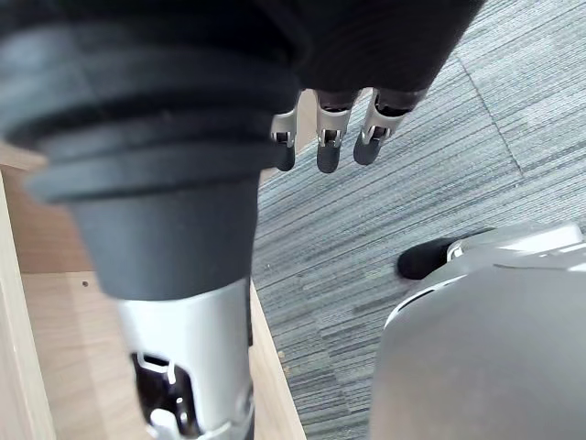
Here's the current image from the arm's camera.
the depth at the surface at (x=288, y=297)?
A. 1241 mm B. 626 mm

B

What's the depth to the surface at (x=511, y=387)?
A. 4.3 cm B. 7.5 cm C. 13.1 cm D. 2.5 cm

B

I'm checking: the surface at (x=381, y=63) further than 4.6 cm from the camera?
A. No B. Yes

B

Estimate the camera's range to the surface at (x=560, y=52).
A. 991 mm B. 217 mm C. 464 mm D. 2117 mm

C

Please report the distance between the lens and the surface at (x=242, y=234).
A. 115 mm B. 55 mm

B

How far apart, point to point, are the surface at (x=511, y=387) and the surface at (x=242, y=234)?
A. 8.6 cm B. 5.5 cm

A

